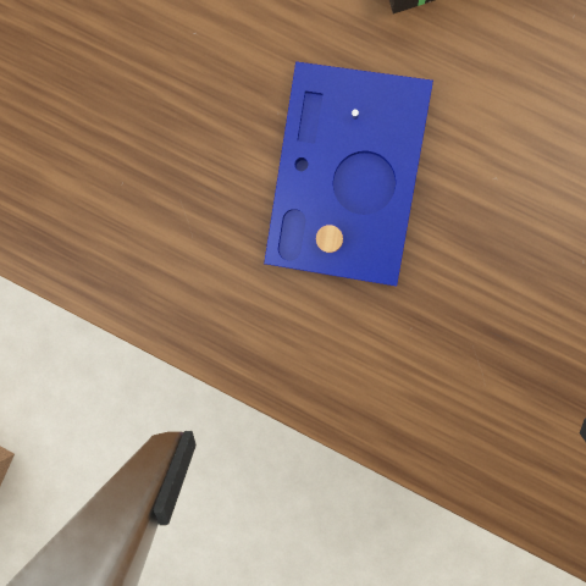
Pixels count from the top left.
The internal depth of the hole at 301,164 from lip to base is 0.8 cm.
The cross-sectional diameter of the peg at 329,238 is 2.0 cm.
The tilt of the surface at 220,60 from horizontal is 0 degrees.
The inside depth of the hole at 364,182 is 0.6 cm.
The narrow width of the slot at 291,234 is 1.8 cm.
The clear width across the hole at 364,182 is 4.8 cm.
